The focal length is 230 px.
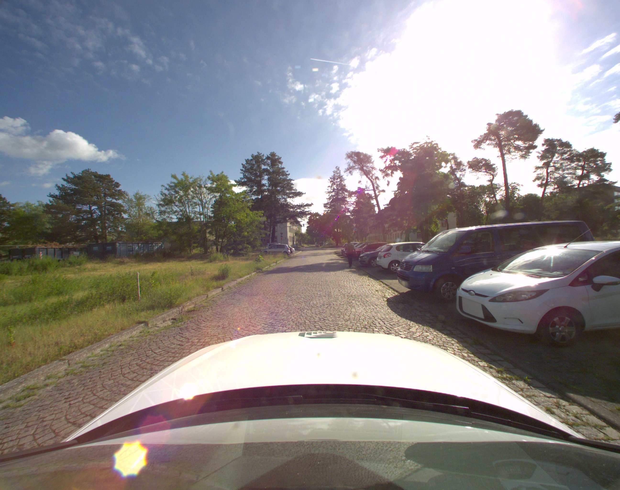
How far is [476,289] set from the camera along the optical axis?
415cm

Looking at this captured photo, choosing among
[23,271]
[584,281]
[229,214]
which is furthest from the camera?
[229,214]

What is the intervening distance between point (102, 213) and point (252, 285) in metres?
58.9

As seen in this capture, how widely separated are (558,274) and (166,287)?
350 inches

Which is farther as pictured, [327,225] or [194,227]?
[327,225]

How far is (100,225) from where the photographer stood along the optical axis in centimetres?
4942

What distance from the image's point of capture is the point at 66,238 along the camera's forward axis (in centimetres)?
4675

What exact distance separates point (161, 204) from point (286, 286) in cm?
2452

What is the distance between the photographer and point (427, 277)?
19.6ft

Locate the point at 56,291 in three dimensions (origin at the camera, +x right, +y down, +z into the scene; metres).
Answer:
(-7.89, 1.43, 7.10)

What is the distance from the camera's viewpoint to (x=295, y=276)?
10.6 meters

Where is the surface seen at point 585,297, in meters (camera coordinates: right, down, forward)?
(4.05, 0.80, 3.47)

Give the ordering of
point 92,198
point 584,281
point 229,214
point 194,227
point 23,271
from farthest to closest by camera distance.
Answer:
point 92,198
point 194,227
point 229,214
point 23,271
point 584,281

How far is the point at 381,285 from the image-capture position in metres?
8.60

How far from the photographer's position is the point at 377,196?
149 feet

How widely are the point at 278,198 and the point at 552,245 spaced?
165 feet

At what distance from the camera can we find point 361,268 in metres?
14.1

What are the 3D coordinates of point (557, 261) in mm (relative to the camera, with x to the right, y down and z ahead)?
(5188, 370, 4954)

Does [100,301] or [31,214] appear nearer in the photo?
[100,301]

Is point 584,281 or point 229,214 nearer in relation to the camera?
point 584,281

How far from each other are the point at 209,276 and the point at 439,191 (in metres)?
26.8

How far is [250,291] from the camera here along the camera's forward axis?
771cm

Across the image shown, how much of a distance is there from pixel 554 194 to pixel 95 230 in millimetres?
95282
